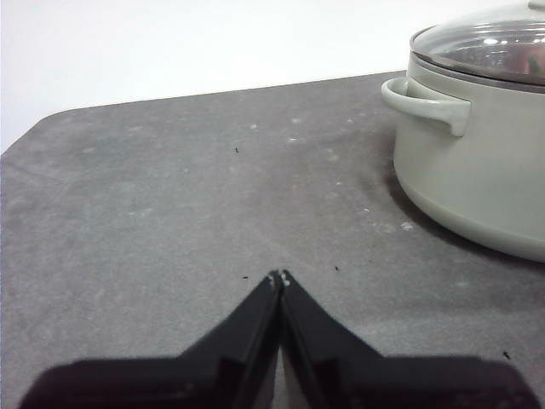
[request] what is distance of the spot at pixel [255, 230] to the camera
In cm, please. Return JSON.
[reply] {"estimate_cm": 36.7}
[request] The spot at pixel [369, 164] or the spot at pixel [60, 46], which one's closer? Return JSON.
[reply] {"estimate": "spot at pixel [369, 164]"}
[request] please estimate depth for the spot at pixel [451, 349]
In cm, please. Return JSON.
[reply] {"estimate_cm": 24.3}
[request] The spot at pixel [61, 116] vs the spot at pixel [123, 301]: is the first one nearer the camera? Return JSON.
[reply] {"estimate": false}
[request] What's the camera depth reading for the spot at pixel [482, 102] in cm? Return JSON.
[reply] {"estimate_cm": 25.1}
